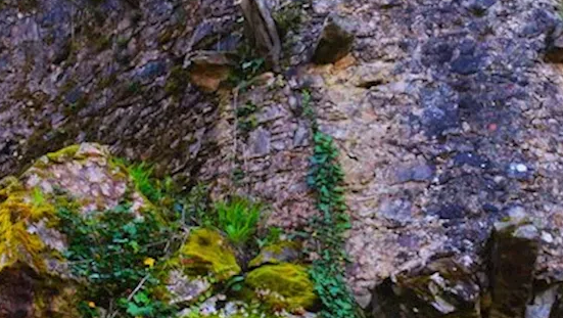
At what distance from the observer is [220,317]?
592cm

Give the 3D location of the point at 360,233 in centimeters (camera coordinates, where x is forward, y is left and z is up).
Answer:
(675, -44, -42)

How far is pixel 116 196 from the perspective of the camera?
6.94 meters

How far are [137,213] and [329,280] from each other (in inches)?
45.8

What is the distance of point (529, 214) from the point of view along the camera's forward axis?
6.71 metres

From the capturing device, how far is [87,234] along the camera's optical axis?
647cm

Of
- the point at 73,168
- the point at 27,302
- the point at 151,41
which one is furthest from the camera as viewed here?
the point at 151,41

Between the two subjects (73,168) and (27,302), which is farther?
(73,168)

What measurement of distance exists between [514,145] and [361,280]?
1.24 metres

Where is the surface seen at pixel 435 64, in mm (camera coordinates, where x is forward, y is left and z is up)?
(7281, -941, 573)

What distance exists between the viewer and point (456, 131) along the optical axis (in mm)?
7018

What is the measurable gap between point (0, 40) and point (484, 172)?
4.58 m

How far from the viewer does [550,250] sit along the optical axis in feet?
21.7

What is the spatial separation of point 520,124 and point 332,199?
122 cm

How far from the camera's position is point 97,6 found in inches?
358

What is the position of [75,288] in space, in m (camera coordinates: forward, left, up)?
(6.14, 1.04, -0.65)

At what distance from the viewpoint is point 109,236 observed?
6552mm

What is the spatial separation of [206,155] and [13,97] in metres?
2.51

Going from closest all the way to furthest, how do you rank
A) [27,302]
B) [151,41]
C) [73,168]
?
[27,302]
[73,168]
[151,41]

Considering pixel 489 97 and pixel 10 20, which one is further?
pixel 10 20

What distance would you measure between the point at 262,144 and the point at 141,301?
5.15 ft

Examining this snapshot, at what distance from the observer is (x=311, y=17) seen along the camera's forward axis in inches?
297

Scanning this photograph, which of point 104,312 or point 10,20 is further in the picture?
point 10,20
